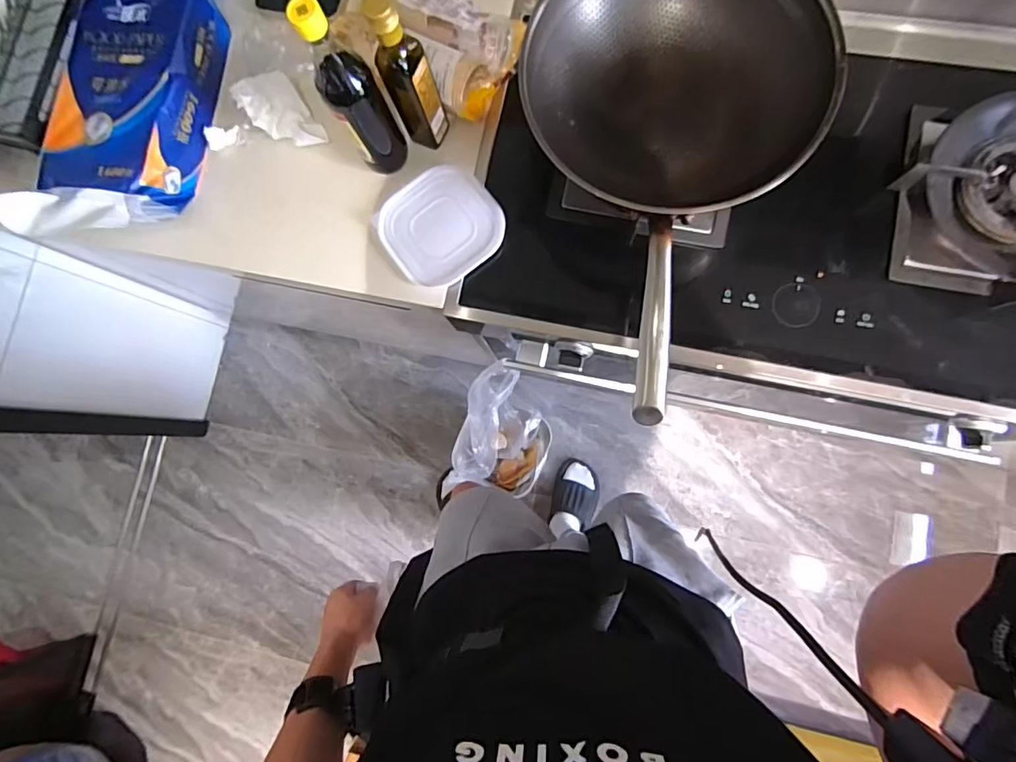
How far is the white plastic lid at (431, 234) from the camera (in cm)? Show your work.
Edges: (393, 263), (488, 191)
True span ≈ 16.4 cm
Span in the image = √((488 - 393)² + (263 - 191)²) = 119 px
Focal length ≈ 510 px
Distance from the camera = focal length × true span / span in the image = 510 × 16.4 / 119 = 70.3 cm
